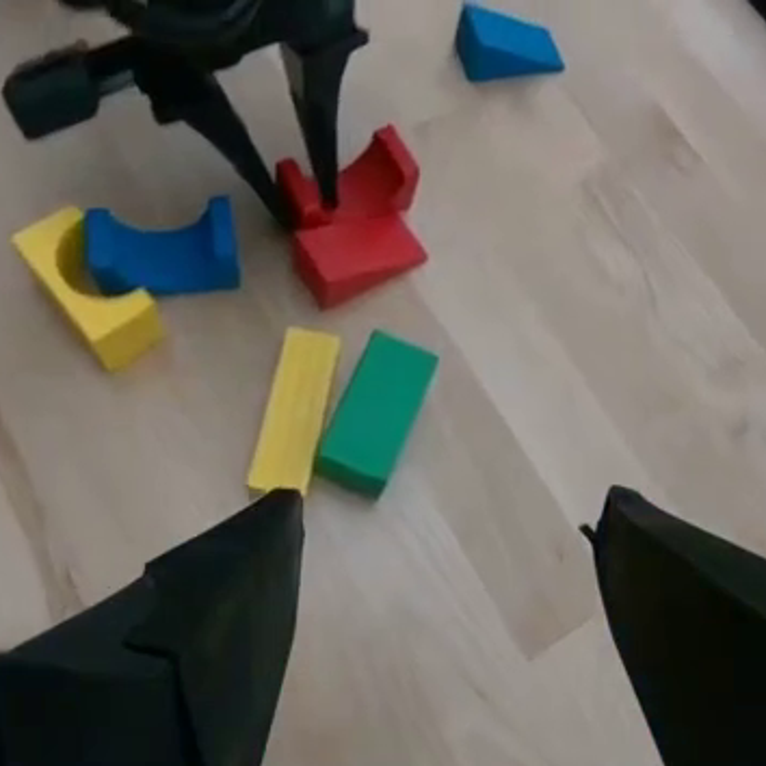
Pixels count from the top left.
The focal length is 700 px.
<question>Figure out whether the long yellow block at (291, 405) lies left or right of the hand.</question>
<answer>left</answer>
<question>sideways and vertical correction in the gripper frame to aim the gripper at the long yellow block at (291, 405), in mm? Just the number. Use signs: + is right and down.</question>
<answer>[-53, 51]</answer>
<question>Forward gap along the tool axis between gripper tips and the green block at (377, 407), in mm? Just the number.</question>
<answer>162</answer>
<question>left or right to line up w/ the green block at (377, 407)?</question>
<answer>left</answer>
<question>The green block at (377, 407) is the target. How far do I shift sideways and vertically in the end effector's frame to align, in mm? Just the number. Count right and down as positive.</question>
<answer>[-18, 48]</answer>
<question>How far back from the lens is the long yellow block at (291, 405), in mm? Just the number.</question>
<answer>290</answer>
